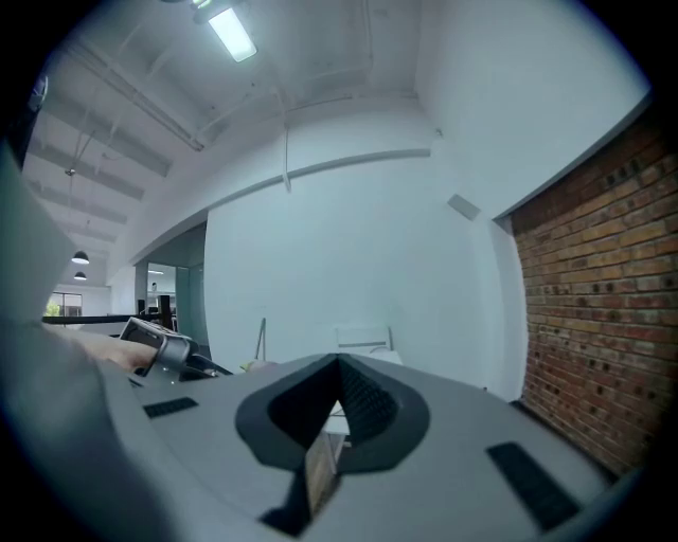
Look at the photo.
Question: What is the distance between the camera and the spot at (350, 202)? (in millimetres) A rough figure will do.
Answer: 1128 mm

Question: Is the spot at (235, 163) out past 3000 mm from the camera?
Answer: no

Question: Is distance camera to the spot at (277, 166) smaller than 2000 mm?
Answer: yes

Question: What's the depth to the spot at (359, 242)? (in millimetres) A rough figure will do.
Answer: 1078 mm

